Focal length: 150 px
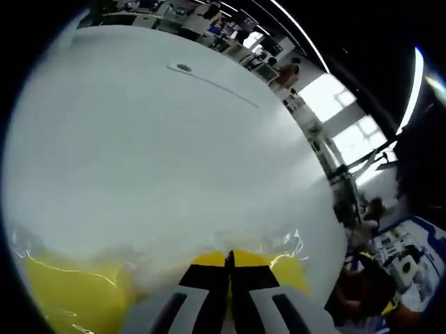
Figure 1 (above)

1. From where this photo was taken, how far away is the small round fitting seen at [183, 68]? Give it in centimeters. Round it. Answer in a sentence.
The estimated depth of the small round fitting seen at [183, 68] from the camera is 26 cm.
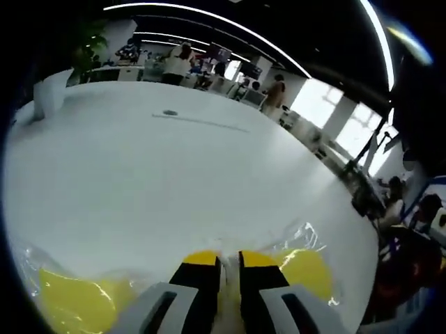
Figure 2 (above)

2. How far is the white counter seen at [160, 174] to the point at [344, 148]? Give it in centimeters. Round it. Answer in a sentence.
The point at [344, 148] lies at a distance from the white counter seen at [160, 174] of about 470 cm.
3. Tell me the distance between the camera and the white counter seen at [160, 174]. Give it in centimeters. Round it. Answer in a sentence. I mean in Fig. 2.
The estimated depth of the white counter seen at [160, 174] from the camera is 17 cm.
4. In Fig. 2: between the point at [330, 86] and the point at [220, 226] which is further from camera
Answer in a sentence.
Depth comparison of the point at [330, 86] and the point at [220, 226]: the farther is the point at [330, 86].
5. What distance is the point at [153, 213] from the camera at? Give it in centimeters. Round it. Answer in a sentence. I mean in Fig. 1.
Relative to the camera, the point at [153, 213] sits at a depth of 11 cm.
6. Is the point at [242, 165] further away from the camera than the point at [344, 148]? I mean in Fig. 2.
Nope.
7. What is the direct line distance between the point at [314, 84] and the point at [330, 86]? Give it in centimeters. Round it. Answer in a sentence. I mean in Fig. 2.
Going straight from the point at [314, 84] to the point at [330, 86] covers 61 cm.
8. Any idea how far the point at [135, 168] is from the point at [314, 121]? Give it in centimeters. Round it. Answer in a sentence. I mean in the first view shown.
Measured in 3D, the distance from the point at [135, 168] to the point at [314, 121] is 489 cm.
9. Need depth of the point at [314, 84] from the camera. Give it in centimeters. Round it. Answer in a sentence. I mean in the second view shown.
The distance from the camera to the point at [314, 84] is 373 cm.
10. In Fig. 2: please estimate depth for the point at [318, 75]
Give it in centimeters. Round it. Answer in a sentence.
The point at [318, 75] lies at roughly 331 cm from the camera.
